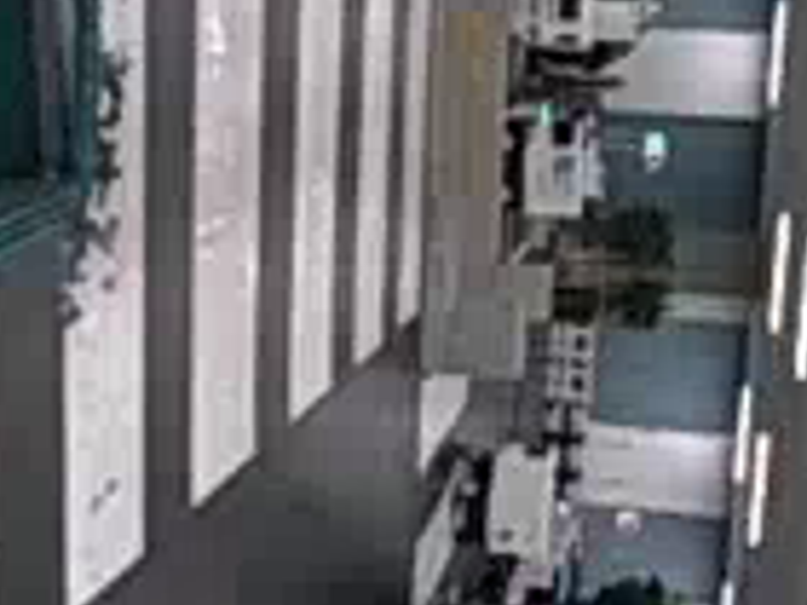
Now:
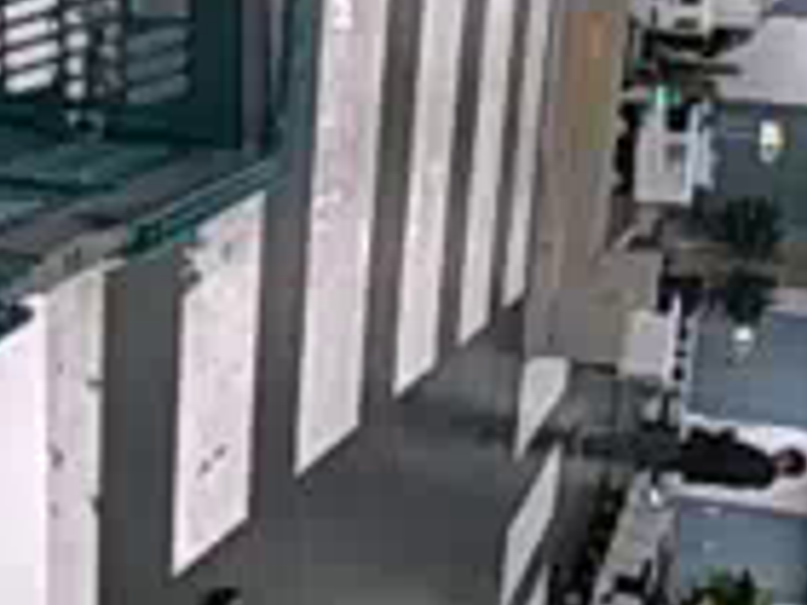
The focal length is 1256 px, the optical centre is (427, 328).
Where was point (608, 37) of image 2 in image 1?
[489, 55]
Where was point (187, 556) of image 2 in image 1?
[82, 595]
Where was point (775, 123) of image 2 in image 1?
[659, 134]
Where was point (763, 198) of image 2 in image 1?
[653, 206]
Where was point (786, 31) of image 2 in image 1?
[665, 43]
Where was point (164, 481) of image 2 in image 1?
[53, 520]
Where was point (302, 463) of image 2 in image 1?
[199, 495]
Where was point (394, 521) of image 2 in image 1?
[297, 547]
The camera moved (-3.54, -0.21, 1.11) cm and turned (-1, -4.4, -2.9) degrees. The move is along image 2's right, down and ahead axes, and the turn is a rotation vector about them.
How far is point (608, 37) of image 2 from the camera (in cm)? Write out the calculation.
Same point in image 1: (489, 55)
Lens distortion: small
Without the rotation = (489, 55) rotated by (1, 4.4, 2.9) degrees = (601, 36)
Parallax in x = 601 − 608 = -7 px, too small to triangulate
Depth by eye ≈ 767.5 cm
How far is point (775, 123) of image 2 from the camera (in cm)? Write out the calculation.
Same point in image 1: (659, 134)
Lens distortion: small
Without the rotation = (659, 134) rotated by (1, 4.4, 2.9) degrees = (772, 123)
Parallax in x = 772 − 775 = -3 px, too small to triangulate
Depth by eye ≈ 1183.1 cm
